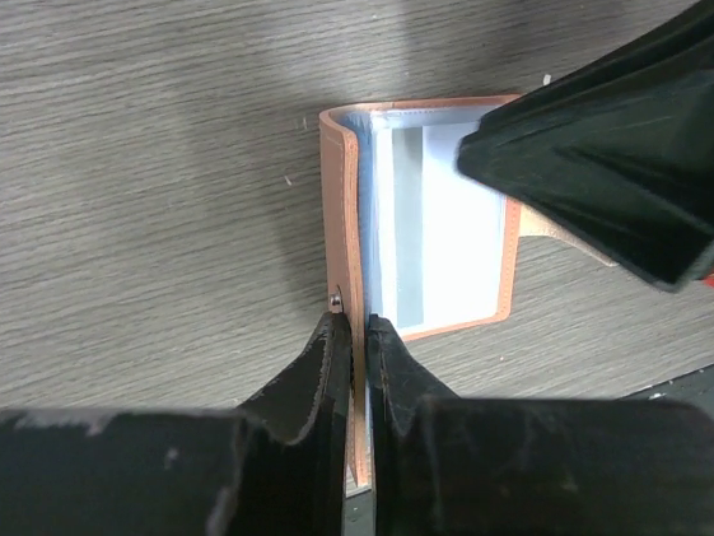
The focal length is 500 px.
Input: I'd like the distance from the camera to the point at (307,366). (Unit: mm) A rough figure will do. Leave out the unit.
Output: 100
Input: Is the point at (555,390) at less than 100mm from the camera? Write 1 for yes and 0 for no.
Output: 0
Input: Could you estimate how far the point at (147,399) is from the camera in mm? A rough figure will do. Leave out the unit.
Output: 214
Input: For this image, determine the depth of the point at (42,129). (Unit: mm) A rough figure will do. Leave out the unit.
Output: 166
